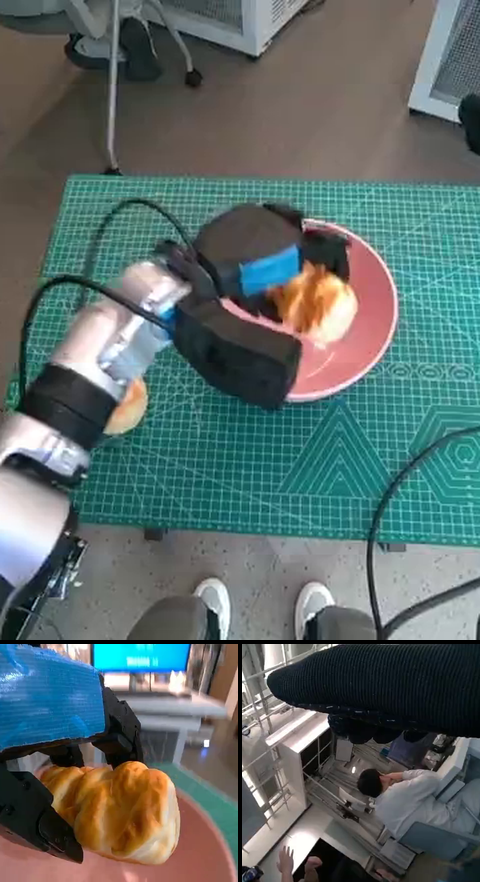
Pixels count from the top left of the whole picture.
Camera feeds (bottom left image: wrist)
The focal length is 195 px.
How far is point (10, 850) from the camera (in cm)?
18.1
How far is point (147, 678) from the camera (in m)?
1.069
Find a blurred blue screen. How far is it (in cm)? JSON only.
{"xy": [140, 657], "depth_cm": 96.2}
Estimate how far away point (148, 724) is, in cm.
93.0
